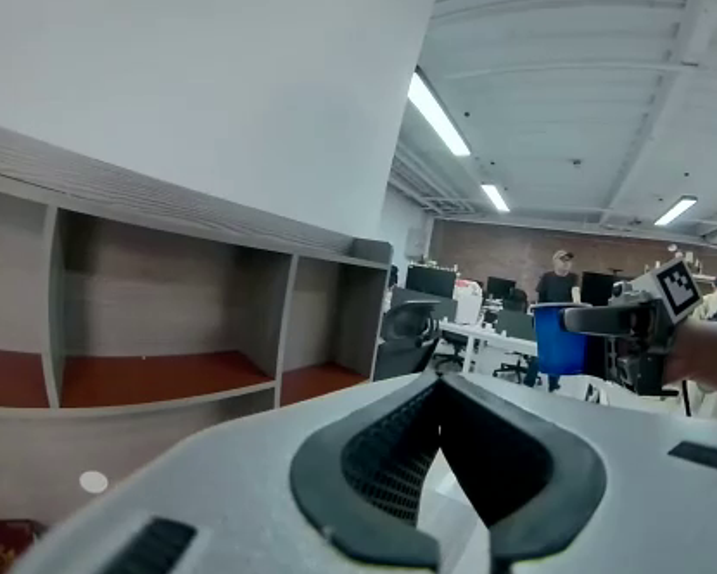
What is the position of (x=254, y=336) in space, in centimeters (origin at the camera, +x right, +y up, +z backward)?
(-18.5, -8.9, -47.8)

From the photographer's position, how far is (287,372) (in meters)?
0.609

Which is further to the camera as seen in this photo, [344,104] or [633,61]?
[633,61]

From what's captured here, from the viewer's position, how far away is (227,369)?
0.436 meters

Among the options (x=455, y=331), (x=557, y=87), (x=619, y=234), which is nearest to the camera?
(x=557, y=87)

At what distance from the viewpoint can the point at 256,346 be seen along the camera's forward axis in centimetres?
47.3

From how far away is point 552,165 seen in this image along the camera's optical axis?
2.418m

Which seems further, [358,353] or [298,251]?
[358,353]

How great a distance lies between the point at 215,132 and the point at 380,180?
0.454 metres

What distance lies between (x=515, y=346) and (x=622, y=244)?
11.748 ft

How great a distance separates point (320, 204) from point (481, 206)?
4.419 metres

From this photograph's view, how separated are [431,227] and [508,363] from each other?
9.871 feet

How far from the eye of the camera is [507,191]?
11.916ft

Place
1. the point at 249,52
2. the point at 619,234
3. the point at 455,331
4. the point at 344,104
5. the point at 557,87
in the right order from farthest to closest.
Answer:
the point at 619,234 → the point at 455,331 → the point at 557,87 → the point at 344,104 → the point at 249,52

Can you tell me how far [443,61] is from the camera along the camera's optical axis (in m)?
1.498

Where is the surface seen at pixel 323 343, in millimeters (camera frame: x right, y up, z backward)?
(-90, -143, -691)

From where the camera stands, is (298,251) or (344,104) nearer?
(298,251)

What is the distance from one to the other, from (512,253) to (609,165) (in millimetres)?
2415

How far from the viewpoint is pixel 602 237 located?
128.29 inches

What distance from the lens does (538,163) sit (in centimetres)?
250.5

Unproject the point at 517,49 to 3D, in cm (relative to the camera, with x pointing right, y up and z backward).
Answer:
(99.3, 164.2, -110.9)

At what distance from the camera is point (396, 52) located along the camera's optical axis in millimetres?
613

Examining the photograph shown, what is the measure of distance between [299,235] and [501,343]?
2.206 m
